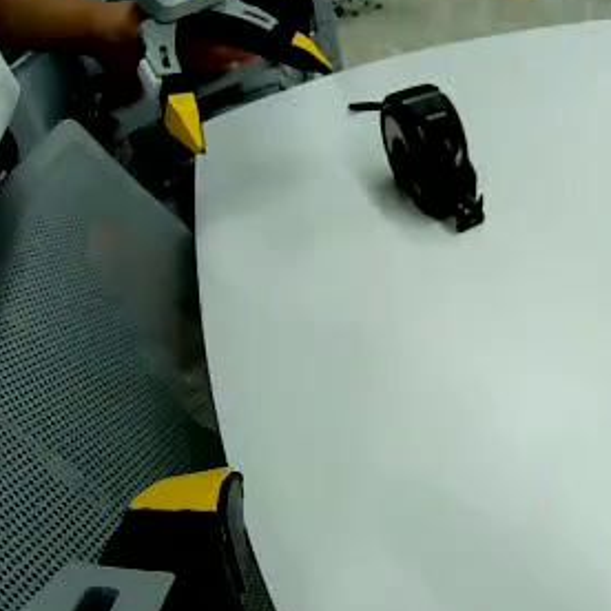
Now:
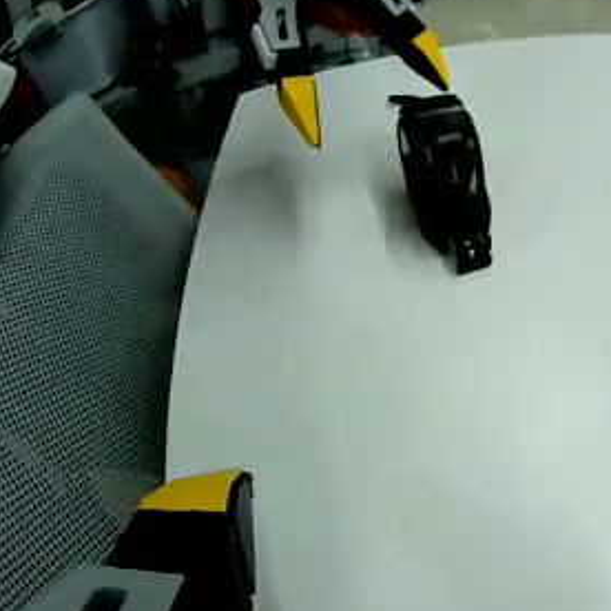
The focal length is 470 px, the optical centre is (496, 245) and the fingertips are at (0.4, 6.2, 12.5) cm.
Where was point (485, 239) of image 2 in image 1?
[476, 198]
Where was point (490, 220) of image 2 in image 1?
[476, 183]
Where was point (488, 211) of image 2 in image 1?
[474, 176]
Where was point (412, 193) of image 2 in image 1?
[399, 178]
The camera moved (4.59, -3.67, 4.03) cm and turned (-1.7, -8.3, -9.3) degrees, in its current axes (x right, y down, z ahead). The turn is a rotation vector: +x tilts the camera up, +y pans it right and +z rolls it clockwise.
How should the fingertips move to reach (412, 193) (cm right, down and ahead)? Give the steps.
Same point in image 1: (399, 178)
Lens distortion: small
Without the rotation = (399, 178) rotated by (1.7, 8.3, 9.3) degrees = (481, 156)
Parallax in x = 481 − 412 = 69 px
Pixels from centre = 481 − 496 = -15 px
Depth = (focal length × move right − pixels from centre × move ahead) ÷ parallax = (470 × 4.59 − (-15) × 4.03) ÷ 69 = (2157.3 − (-60.45)) ÷ 69 = 2217.75 ÷ 69 = 32.1 cm
Right of the camera = (x − centre x) × depth ÷ focal length = (412 − 496) × 32.1 ÷ 470 = -5.7 cm
Down from the camera = (y − centre y) × depth ÷ focal length = (193 − 245) × 32.1 ÷ 470 = -3.6 cm
Offset = (right, down, depth) − fingertips = (-5.7, -3.6, 32.1) − (0.4, 6.2, 12.5) = (-6.1, -9.8, 19.6) cm
Would the fingertips close on that exact spot? no
